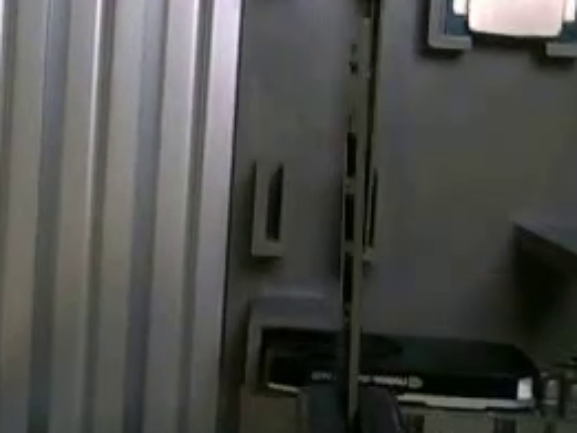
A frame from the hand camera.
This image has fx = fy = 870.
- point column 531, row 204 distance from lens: 359 mm
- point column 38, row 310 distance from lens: 361 mm
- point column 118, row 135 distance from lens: 355 mm
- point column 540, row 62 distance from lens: 353 mm
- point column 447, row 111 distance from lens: 353 mm
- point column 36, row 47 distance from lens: 350 mm
